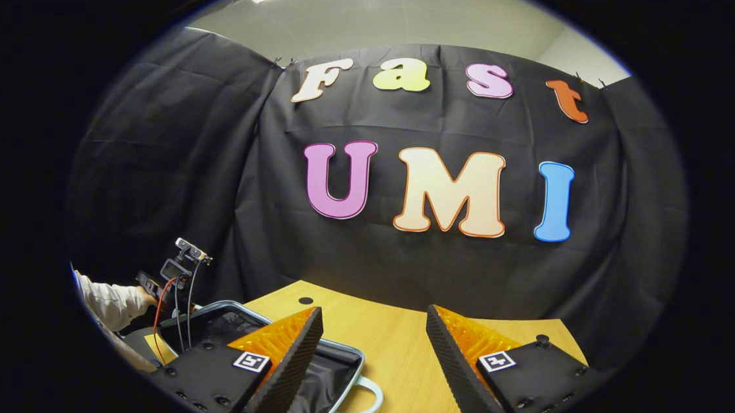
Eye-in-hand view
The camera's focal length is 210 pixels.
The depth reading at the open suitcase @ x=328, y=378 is 29.2 cm.
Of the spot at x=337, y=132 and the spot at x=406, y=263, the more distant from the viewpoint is the spot at x=337, y=132.
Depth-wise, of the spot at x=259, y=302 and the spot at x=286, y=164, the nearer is the spot at x=259, y=302.
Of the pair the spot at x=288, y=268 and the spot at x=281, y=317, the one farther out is the spot at x=288, y=268.
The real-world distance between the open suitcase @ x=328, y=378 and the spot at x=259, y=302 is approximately 45.2 cm.
